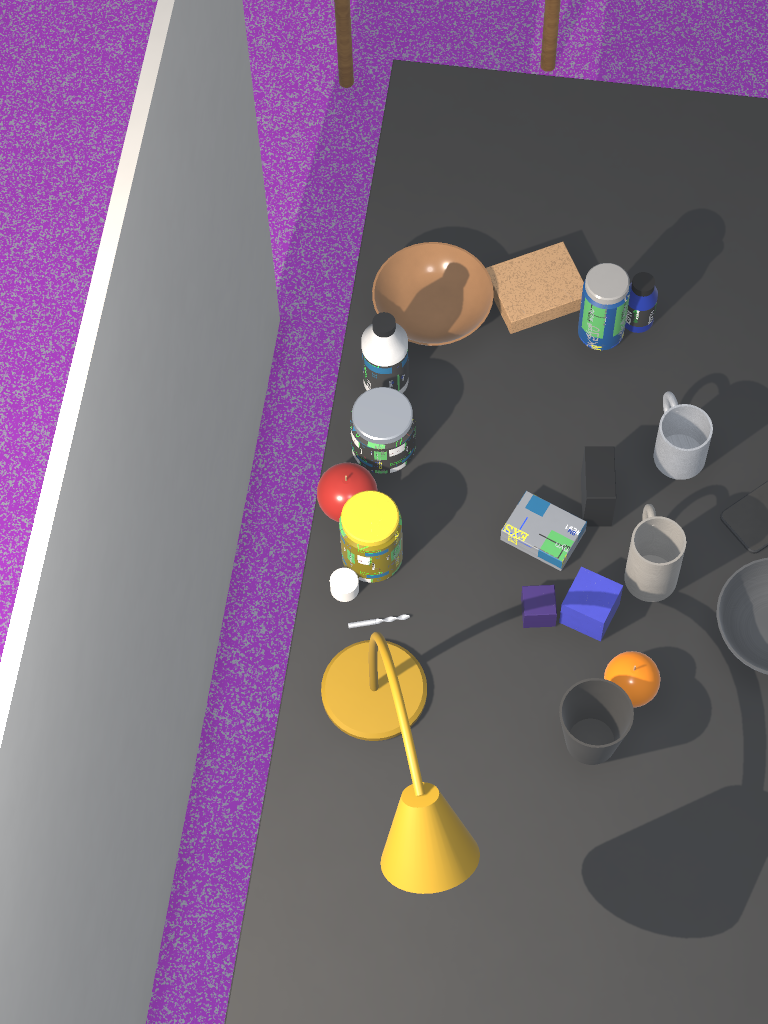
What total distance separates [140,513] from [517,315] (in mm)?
569

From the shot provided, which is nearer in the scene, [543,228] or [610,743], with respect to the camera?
[610,743]

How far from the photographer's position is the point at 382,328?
2.757 metres

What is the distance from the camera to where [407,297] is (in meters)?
2.946

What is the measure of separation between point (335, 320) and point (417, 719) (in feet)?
4.345

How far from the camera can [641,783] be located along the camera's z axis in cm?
264.0

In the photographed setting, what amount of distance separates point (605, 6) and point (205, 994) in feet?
6.612

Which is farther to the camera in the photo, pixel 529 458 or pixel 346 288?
pixel 346 288

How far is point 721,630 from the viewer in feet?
8.778

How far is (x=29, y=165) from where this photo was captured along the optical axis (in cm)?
401.1

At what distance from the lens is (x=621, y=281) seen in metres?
2.803

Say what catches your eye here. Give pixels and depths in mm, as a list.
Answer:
- block [539, 606]: 2701 mm

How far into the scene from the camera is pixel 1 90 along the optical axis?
4.088 meters

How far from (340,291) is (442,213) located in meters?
0.883

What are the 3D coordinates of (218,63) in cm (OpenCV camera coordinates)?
(-22.4, -60.8, 294.7)

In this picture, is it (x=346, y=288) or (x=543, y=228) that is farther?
(x=346, y=288)

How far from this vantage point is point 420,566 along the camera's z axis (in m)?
2.773

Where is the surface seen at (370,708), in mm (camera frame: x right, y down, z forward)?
(-17, 241, 2670)
